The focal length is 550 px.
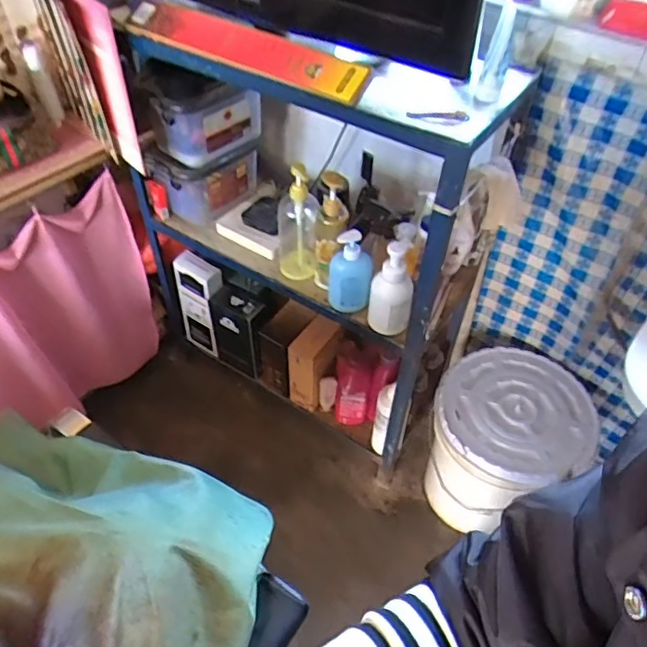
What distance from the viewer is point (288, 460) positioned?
5.251 ft

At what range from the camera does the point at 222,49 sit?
94.7 centimetres

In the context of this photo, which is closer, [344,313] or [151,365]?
[344,313]

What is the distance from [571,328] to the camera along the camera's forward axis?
1.290 m

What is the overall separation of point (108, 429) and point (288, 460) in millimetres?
528

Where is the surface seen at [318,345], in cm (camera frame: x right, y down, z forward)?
(-1.2, 5.3, 133.9)

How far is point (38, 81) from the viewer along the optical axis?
1.271 metres

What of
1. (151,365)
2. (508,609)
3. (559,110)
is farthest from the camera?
(151,365)

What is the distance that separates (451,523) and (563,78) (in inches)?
42.02

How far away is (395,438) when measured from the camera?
1369mm

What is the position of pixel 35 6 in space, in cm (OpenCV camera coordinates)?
(-61.2, -67.4, 117.8)

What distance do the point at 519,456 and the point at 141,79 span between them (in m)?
1.141

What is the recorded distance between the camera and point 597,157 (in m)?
1.041

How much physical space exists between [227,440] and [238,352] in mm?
277

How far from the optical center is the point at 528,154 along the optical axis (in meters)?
1.095

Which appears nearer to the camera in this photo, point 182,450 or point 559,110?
point 559,110

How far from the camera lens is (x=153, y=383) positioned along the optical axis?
1677 millimetres

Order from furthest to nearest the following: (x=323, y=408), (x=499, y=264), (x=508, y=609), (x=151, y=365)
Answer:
(x=151, y=365), (x=323, y=408), (x=499, y=264), (x=508, y=609)

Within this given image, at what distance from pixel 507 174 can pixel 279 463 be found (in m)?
1.025

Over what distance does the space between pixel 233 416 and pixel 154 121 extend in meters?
0.865

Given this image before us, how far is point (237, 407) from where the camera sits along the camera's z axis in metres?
1.685

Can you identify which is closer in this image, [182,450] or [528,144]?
[528,144]

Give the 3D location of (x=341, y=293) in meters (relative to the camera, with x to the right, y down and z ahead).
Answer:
(0.037, -0.062, 1.135)
